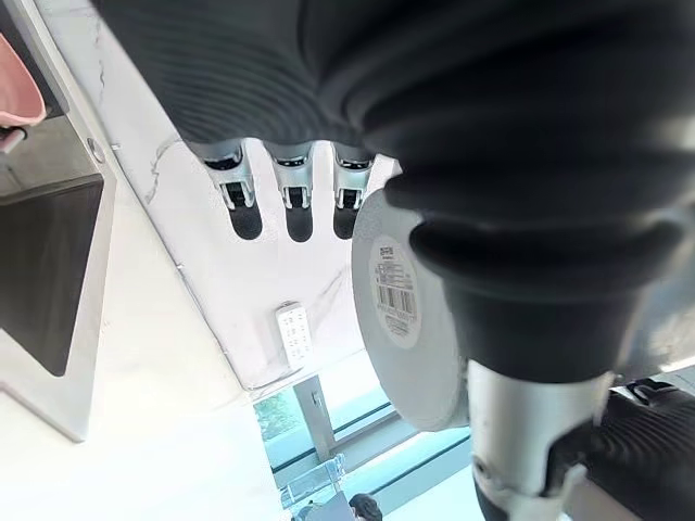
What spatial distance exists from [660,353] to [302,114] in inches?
4.68

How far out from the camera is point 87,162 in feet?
1.251

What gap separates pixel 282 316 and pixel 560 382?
0.768 metres

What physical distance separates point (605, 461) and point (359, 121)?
156 mm

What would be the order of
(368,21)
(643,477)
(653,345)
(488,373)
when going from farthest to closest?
1. (643,477)
2. (653,345)
3. (488,373)
4. (368,21)

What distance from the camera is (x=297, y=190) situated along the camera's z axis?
19.3 centimetres

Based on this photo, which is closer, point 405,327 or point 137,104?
point 405,327

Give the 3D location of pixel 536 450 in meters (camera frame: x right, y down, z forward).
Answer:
(0.039, 0.039, 0.071)

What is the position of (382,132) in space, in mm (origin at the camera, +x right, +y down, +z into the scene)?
(5, -26, 62)

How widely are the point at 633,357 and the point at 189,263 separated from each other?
672mm

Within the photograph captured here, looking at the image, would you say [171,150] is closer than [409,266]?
No

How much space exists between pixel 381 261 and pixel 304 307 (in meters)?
0.704

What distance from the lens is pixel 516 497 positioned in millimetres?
78

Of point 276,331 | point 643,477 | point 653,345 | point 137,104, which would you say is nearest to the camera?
point 653,345

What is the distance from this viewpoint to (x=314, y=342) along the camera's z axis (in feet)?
2.984

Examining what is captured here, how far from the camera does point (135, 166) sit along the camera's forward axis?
51.9 centimetres

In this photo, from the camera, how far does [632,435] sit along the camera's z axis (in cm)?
13.5

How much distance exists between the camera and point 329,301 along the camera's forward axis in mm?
834

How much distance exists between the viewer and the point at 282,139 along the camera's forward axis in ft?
0.277

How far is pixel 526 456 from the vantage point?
0.072 m

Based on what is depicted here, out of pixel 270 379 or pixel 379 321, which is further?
pixel 270 379

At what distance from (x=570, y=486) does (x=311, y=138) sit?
0.346 ft

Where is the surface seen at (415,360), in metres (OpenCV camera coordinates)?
(0.021, 0.032, 0.116)
